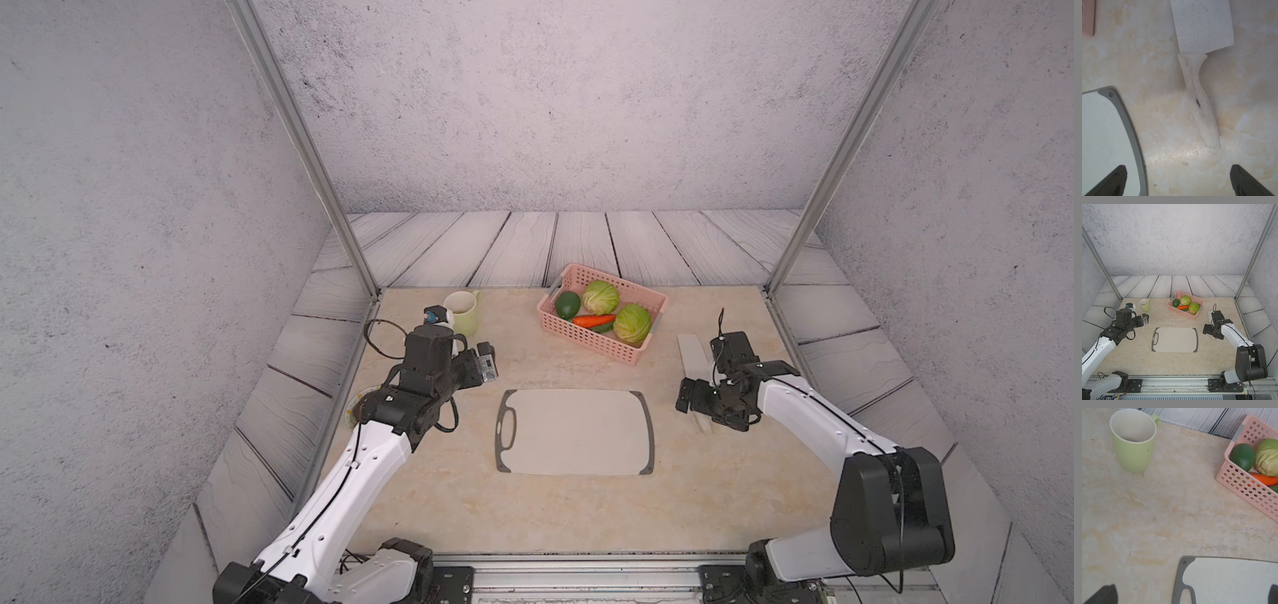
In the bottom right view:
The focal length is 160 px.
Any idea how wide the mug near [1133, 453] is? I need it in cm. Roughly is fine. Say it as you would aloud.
seven centimetres
